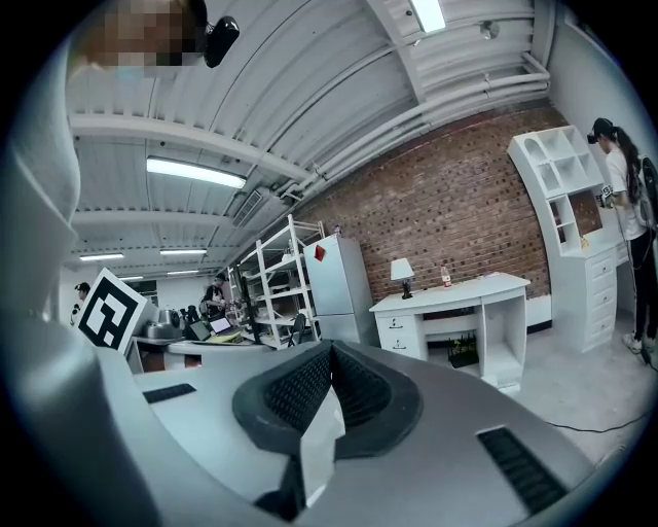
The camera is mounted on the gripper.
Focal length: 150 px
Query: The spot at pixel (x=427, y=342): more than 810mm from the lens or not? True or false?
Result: true
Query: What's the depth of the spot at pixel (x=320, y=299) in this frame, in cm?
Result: 176.5cm
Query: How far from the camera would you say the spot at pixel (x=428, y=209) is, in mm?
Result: 1537mm
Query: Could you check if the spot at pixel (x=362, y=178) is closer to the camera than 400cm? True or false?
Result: true
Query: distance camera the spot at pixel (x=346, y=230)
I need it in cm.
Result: 221.5cm
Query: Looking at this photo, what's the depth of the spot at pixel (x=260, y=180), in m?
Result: 2.295m
